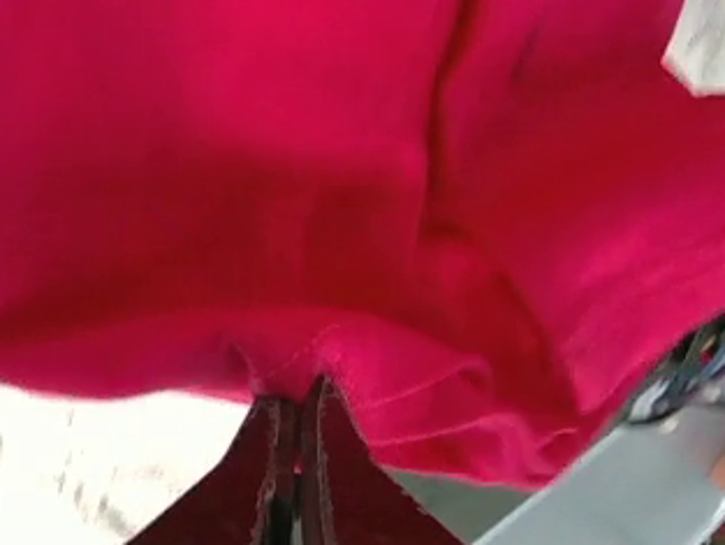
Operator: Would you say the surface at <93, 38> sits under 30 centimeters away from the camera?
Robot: Yes
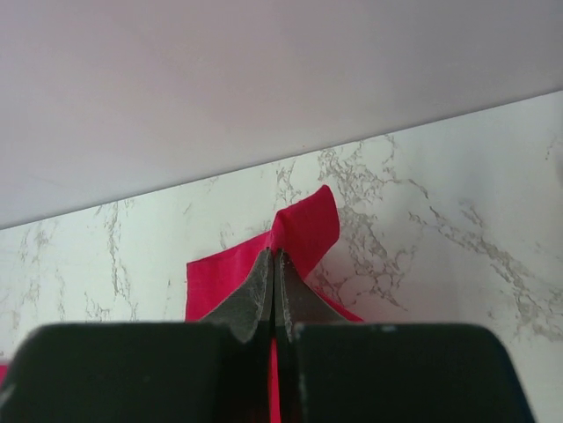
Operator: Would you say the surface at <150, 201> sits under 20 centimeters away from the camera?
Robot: No
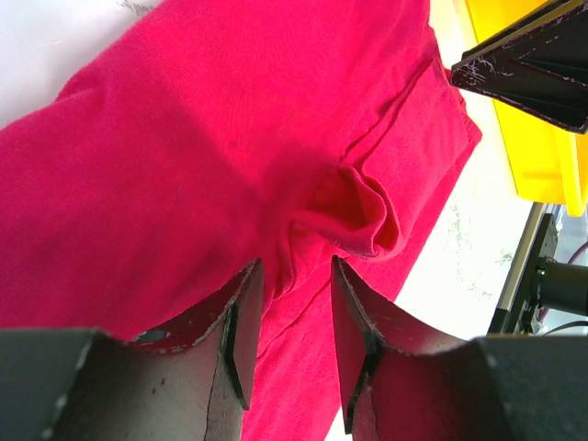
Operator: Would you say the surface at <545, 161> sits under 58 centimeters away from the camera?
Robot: Yes
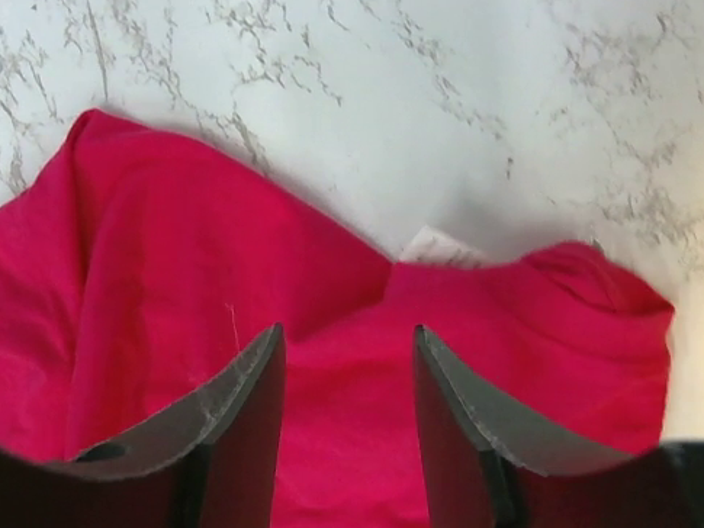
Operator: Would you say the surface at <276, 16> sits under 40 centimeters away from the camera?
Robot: Yes
